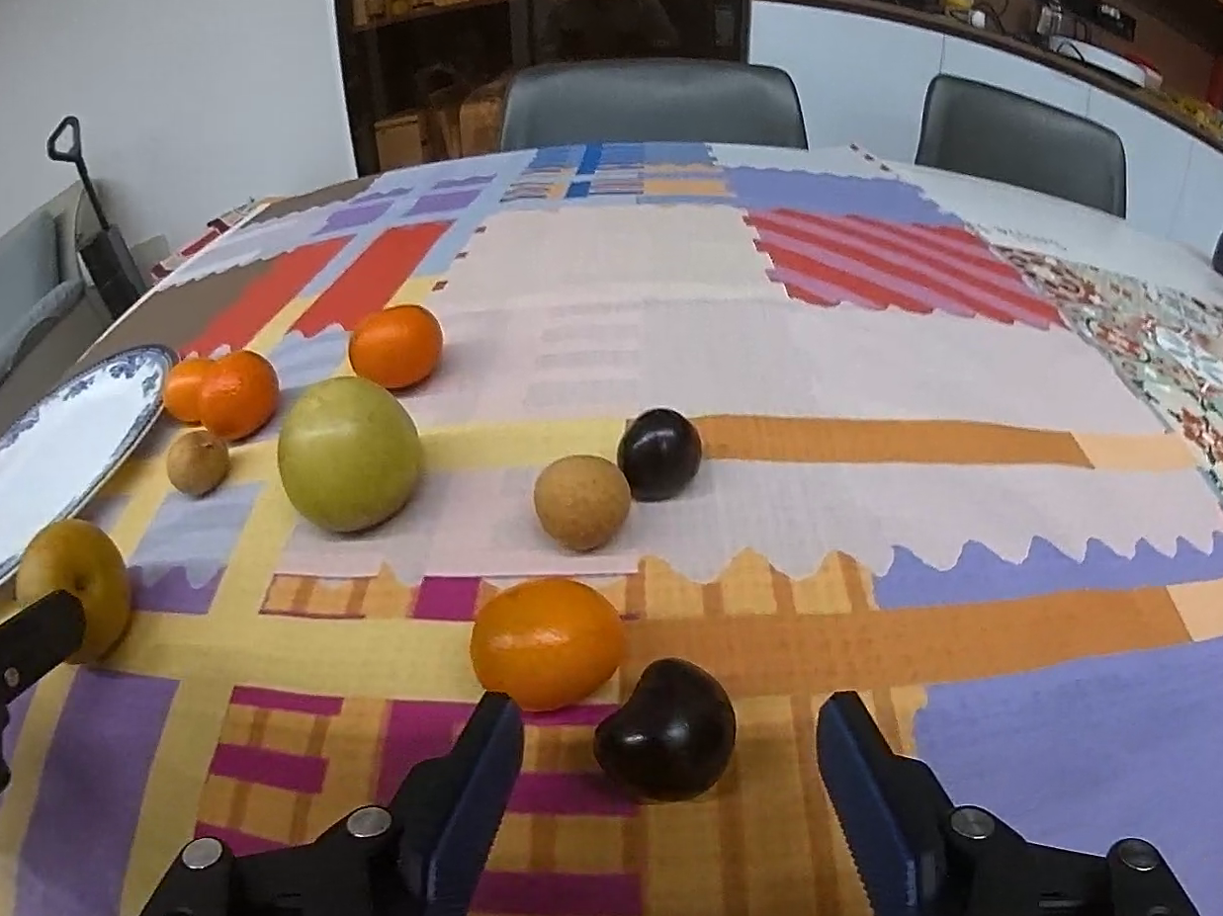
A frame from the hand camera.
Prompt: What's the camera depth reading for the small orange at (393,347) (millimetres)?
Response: About 212 mm.

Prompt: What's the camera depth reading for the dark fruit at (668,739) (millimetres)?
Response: About 115 mm.

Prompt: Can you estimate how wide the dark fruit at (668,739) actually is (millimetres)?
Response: About 25 mm.

